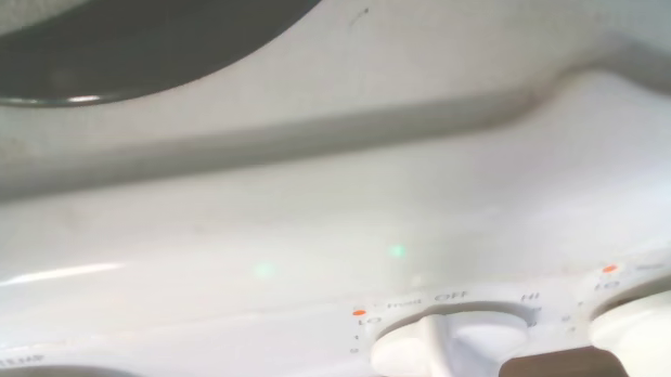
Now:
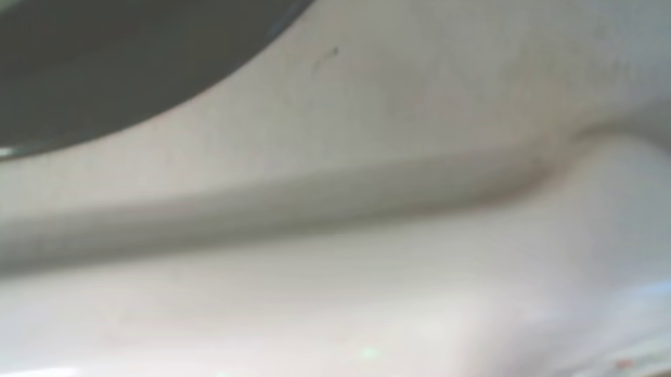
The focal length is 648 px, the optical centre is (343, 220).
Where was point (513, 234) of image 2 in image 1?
[507, 150]
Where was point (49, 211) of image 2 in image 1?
[147, 140]
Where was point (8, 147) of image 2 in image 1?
[116, 91]
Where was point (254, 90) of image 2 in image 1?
[301, 43]
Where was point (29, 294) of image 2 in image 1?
[138, 197]
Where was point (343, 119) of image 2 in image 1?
[372, 65]
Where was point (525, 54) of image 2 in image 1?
[521, 8]
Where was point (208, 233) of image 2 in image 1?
[268, 155]
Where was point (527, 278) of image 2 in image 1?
[519, 186]
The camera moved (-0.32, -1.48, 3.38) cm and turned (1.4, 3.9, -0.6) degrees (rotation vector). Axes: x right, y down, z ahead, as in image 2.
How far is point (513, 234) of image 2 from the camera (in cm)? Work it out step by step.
Same point in image 1: (507, 150)
Lens distortion: small
Corrected for the turn = (507, 150) rotated by (-1.4, -3.9, 0.6) degrees = (461, 168)
Shift in y = 168 − 234 = -66 px
Pixels from centre = 168 − 220 = -52 px
Depth = (focal length × move down − pixels from centre × move ahead) / shift = (648 × (-1.48) − (-52) × 3.38) / (-66) = (-959.04 − (-175.76)) / (-66) = -783.28 / (-66) = 11.9 cm
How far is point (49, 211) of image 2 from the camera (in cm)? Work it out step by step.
Same point in image 1: (147, 140)
Lens distortion: small
Corrected for the turn = (147, 140) rotated by (-1.4, -3.9, 0.6) degrees = (99, 152)
Shift in y = 152 − 211 = -59 px
Pixels from centre = 152 − 220 = -68 px
Depth = (focal length × move down − pixels from centre × move ahead) / shift = (648 × (-1.48) − (-68) × 3.38) / (-59) = (-959.04 − (-229.84)) / (-59) = -729.2 / (-59) = 12.4 cm
